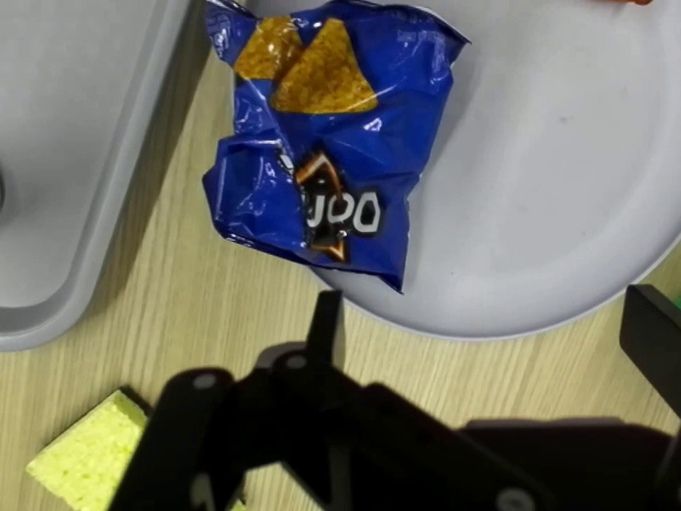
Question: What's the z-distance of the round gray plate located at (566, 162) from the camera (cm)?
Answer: about 28.0 cm

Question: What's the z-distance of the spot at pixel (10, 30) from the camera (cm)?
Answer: about 27.0 cm

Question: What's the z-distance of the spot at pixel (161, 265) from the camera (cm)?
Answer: about 30.4 cm

